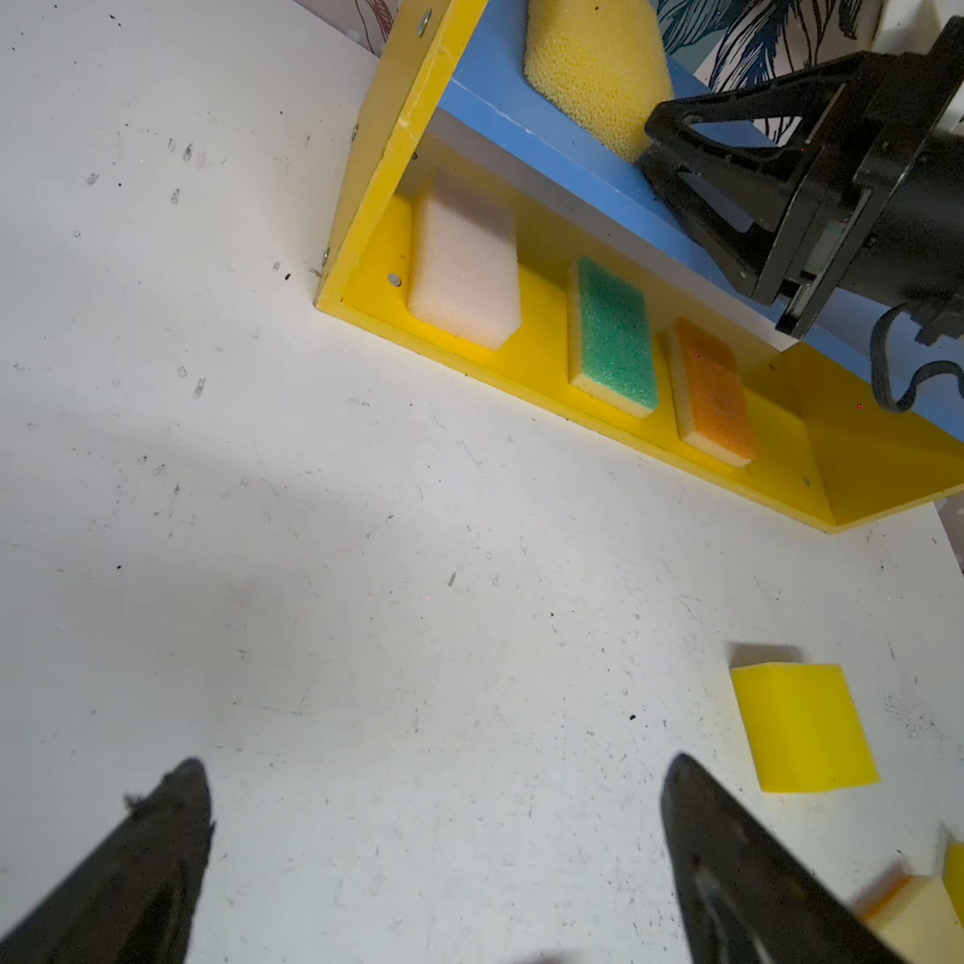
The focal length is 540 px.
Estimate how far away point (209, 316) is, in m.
0.287
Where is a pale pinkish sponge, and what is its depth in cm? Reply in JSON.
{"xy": [463, 267], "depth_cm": 34.4}
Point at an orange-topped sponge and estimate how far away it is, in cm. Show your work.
Position in the image: (712, 392)
Opposite edges: (691, 322), (722, 462)
Size in pixels = √((722 − 691)² + (462 − 322)²) = 143 px
Physical size ≈ 11.9 cm
Depth = focal length × physical size ÷ size in pixels = 540 × 11.9 ÷ 143 = 44.9 cm
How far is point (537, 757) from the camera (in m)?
0.277
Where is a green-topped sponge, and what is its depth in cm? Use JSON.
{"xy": [612, 334], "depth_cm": 40.7}
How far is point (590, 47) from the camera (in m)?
0.234
